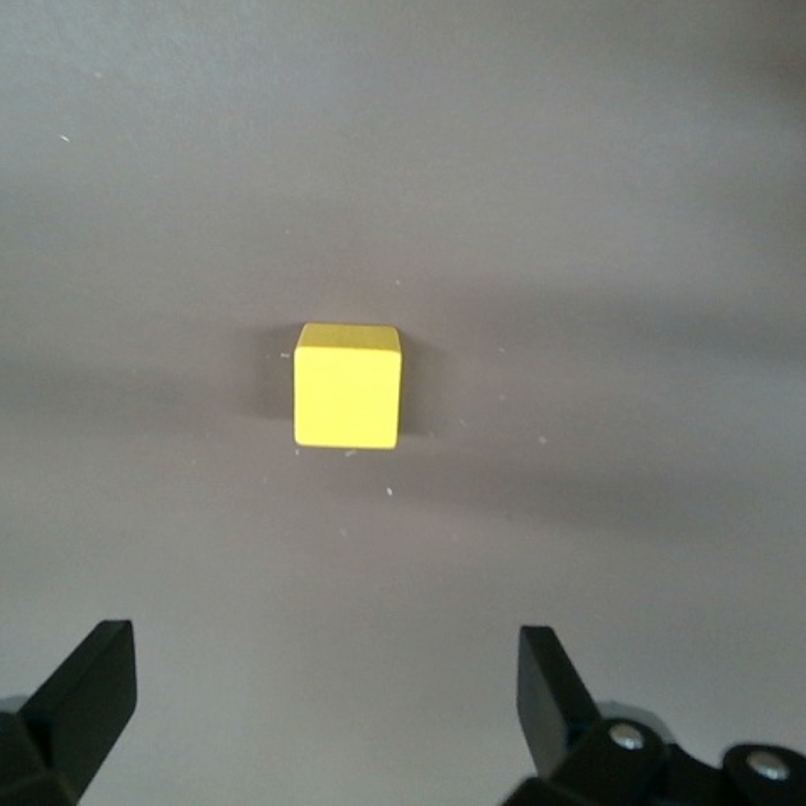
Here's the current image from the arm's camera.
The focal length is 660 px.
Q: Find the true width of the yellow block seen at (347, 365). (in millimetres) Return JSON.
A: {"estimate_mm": 50}
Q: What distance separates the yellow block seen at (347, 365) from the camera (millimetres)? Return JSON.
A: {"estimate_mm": 309}
